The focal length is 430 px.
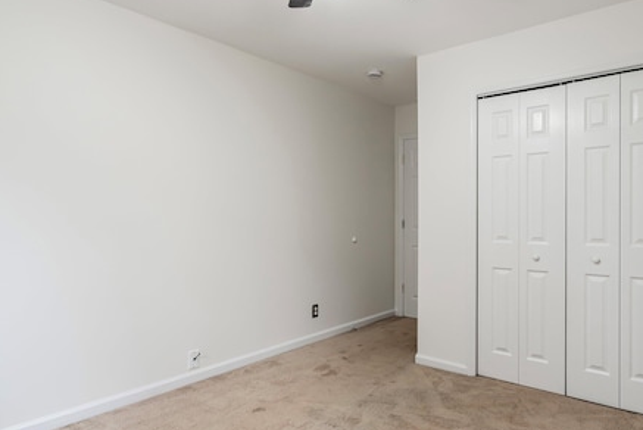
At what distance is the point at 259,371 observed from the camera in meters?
3.31

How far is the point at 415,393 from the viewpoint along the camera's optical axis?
2.78m

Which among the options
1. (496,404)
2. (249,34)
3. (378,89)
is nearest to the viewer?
(496,404)

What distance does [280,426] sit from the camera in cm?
244

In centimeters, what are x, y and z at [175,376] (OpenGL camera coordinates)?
(-98, -112, -309)

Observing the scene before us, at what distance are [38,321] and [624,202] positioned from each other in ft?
11.2

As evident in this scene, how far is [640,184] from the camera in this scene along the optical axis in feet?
7.60

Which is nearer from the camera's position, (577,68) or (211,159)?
(577,68)

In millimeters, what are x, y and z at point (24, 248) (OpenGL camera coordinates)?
(-1568, -181, -2512)

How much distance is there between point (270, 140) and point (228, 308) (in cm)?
141

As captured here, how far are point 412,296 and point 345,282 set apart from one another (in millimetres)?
991

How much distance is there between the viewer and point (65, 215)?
2653 mm

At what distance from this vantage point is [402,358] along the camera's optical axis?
11.4ft

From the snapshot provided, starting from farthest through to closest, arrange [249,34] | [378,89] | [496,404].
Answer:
[378,89]
[249,34]
[496,404]

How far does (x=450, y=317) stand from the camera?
10.4ft

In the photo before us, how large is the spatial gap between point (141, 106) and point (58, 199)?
77cm

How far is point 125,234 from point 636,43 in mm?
3327

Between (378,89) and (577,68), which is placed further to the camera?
(378,89)

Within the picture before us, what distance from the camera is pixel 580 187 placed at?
2555 millimetres

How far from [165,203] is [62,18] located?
119 cm

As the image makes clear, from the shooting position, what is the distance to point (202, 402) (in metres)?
2.82

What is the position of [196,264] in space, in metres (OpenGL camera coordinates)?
(-0.88, -0.36, -3.23)
